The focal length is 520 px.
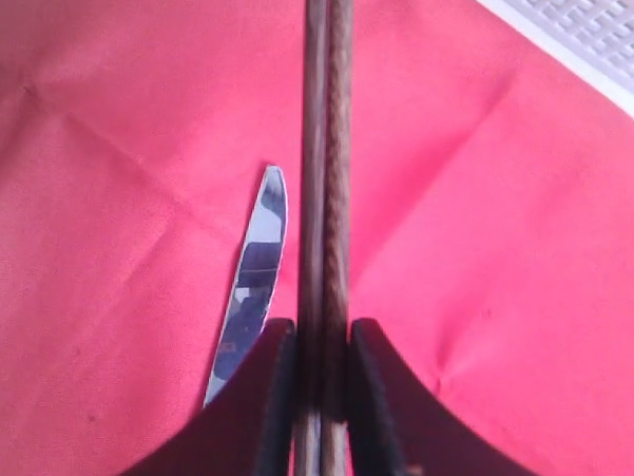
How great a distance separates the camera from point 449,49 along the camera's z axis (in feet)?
0.712

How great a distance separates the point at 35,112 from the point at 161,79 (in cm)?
5.3

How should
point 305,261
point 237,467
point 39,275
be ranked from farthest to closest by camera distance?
point 39,275 → point 305,261 → point 237,467

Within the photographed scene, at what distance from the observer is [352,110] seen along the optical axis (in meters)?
0.218

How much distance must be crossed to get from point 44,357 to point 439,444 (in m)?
0.188

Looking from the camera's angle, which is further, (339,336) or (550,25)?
(550,25)

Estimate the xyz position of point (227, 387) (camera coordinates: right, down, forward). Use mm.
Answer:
(-15, 25, 88)

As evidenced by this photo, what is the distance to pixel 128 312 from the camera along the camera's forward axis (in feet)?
0.700

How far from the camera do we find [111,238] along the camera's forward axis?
0.214 m

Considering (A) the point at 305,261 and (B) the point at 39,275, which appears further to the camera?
(B) the point at 39,275

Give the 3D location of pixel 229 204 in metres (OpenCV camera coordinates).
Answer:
(-0.037, -0.014, 0.216)

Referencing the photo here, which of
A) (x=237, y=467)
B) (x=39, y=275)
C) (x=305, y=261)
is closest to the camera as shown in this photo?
(x=237, y=467)

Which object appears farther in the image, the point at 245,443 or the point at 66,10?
the point at 66,10

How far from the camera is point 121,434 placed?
211 mm

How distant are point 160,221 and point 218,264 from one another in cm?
3.0

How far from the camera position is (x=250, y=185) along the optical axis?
217 mm

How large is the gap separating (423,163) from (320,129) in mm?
130

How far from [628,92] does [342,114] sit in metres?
0.195

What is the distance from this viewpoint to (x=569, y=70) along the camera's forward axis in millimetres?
215

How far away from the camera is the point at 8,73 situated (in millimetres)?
213

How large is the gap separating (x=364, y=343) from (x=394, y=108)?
0.140 meters

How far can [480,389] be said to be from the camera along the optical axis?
8.55 inches

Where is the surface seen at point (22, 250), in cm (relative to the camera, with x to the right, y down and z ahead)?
(-11.8, 0.5, 21.2)
